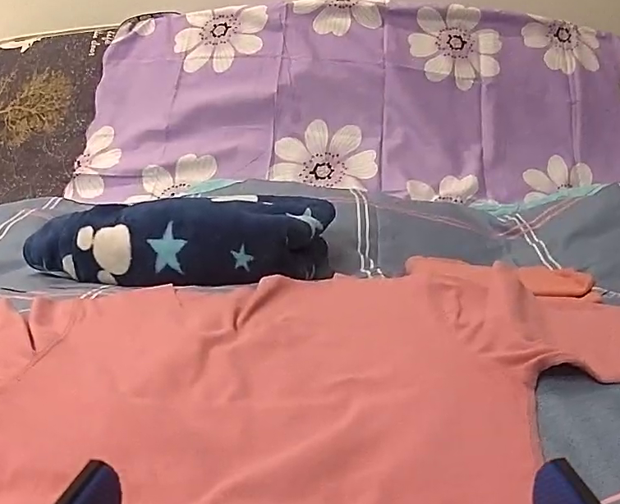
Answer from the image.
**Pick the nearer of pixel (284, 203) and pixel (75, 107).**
Pixel (284, 203) is nearer the lens.

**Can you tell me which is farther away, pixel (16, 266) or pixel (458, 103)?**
That would be pixel (458, 103).

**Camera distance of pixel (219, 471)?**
Roughly 26.9 cm.

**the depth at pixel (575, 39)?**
117.1 cm or so.

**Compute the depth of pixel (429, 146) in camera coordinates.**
114.5 cm.

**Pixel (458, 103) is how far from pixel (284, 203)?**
The distance is about 71.2 cm.

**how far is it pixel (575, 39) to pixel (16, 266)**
My estimate is 140.8 cm.

